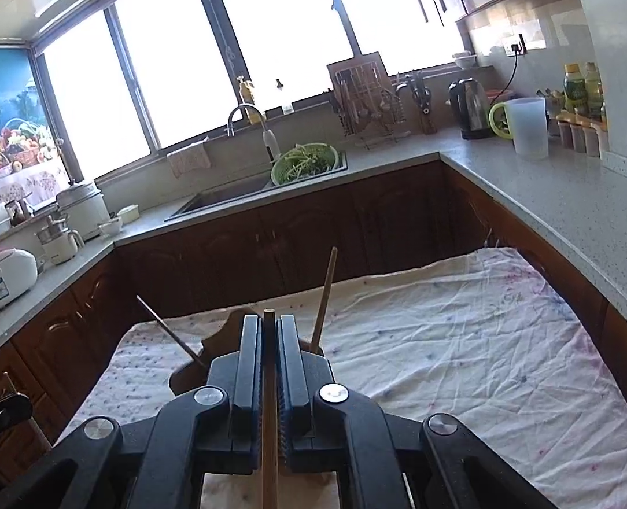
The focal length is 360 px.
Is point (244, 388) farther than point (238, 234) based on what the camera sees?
No

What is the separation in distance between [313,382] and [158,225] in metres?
1.492

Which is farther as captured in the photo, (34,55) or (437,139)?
(34,55)

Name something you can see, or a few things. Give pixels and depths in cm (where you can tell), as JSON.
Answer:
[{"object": "wooden chopstick", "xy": [269, 463]}, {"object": "holder", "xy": [225, 335], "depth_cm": 34.5}]

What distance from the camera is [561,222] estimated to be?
0.515 meters

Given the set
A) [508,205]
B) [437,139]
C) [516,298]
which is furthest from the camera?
[437,139]

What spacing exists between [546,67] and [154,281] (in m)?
1.889

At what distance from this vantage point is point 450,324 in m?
0.481

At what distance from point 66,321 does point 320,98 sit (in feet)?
5.131

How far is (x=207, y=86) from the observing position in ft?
5.973

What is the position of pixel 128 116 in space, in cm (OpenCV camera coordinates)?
(-114.1, -86.2, 188.6)

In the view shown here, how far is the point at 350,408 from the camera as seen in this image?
7.6cm

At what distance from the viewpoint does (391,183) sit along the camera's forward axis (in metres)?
1.249

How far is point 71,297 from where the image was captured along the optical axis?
3.686 feet

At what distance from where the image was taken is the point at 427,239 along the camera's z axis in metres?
1.328

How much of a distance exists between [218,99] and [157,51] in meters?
0.514

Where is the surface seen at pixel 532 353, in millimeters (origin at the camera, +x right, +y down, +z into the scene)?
(277, 125, 373)

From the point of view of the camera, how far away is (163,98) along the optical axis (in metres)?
1.856
